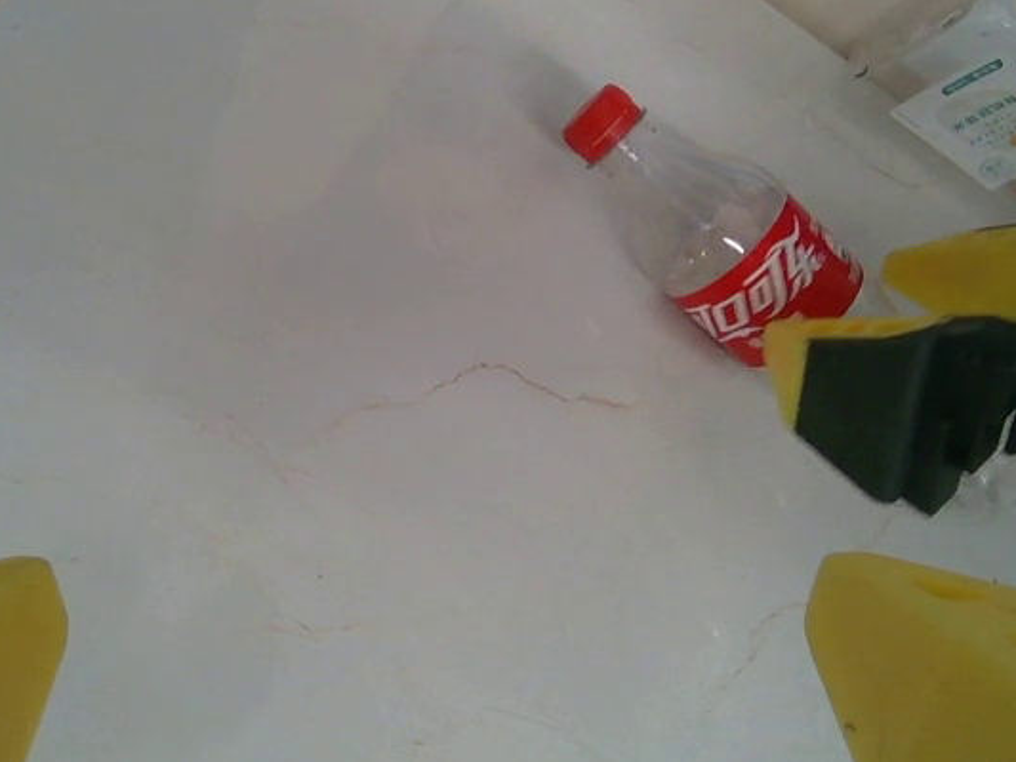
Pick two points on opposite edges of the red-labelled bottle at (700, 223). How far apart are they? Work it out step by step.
Actual size ≈ 6.2 cm
Opposite edges: (647, 277), (758, 167)
Apparent size = √((758 − 647)² + (277 − 167)²) = 156 px
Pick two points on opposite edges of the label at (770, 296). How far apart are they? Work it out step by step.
Actual size ≈ 5.9 cm
Opposite edges: (718, 342), (833, 242)
Apparent size = √((833 − 718)² + (342 − 242)²) = 152 px
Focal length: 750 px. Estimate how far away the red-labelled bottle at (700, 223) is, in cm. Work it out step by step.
Distance from the camera = focal length × actual size / apparent size = 750 × 6.2 / 156 = 29.8 cm
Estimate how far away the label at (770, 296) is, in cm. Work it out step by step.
Distance from the camera = focal length × actual size / apparent size = 750 × 5.9 / 152 = 29.1 cm
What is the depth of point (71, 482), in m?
0.22
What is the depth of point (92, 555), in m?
0.21
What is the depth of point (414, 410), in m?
0.27
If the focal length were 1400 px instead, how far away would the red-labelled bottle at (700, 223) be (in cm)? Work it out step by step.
Distance from the camera = focal length × actual size / apparent size = 1400 × 6.2 / 156 = 55.6 cm
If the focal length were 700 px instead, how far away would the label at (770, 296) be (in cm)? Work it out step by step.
Distance from the camera = focal length × actual size / apparent size = 700 × 5.9 / 152 = 27.2 cm
